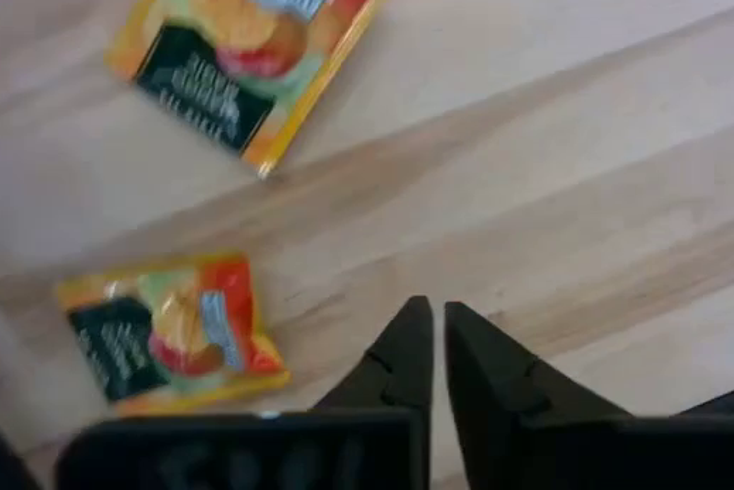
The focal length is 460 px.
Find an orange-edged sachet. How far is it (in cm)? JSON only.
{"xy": [176, 343], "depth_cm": 18.3}
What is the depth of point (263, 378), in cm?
19.2
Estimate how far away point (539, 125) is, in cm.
18.6
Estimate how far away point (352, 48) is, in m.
0.166
